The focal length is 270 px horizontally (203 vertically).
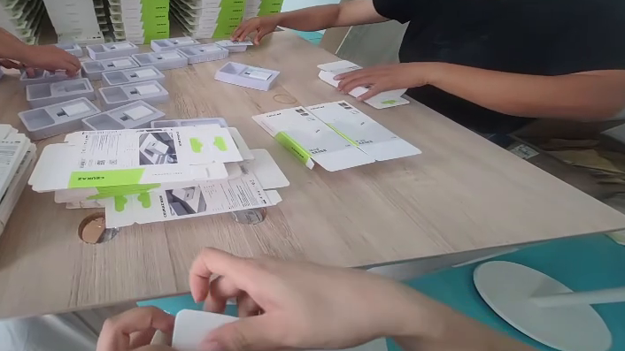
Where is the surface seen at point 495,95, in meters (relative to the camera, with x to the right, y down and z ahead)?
(0.297, -0.201, 0.680)

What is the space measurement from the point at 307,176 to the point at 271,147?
8.8cm

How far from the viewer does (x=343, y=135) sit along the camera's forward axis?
1.787 ft

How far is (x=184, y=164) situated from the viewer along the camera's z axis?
316 millimetres

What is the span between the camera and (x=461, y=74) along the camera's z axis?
0.675m

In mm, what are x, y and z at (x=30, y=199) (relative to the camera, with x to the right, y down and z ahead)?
(-362, 62, 273)

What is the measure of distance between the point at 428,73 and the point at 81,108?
27.28 inches

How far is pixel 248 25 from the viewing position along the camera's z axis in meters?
0.741

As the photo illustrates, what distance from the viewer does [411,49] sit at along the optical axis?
3.182 feet

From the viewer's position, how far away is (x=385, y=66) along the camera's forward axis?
0.695 metres

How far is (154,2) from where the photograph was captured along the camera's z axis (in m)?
0.596

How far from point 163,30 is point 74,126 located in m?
0.586

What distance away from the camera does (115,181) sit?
0.264m

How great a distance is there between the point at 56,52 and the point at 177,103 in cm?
29.1

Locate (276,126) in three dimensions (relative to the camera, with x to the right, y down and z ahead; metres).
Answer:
(-0.055, -0.113, 0.519)

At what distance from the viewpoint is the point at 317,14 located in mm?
872

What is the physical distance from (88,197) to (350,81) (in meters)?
0.631

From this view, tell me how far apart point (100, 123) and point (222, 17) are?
0.679 metres
